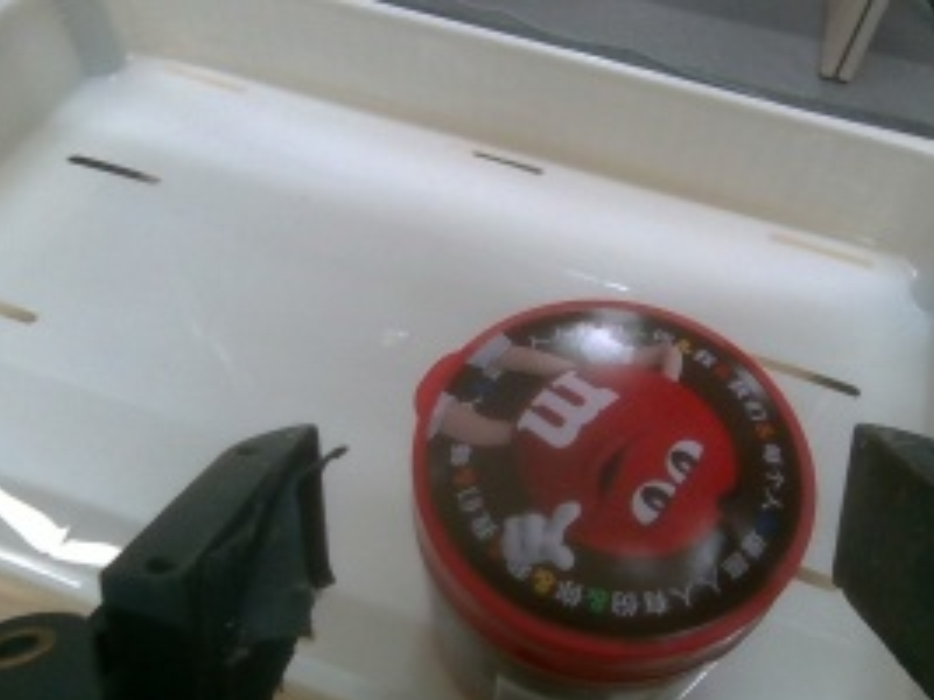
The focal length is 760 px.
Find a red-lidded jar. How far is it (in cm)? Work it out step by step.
Position in the image: (613, 463)
Opposite edges: (418, 521), (809, 521)
Size in the image = 809 - 418 = 391 px
Physical size ~ 5.6 cm
Depth = focal length * physical size / size in the image = 760 * 5.6 / 391 = 10.9 cm
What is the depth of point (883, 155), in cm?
23.7
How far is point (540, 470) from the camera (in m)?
0.118
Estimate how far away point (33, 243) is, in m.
0.238
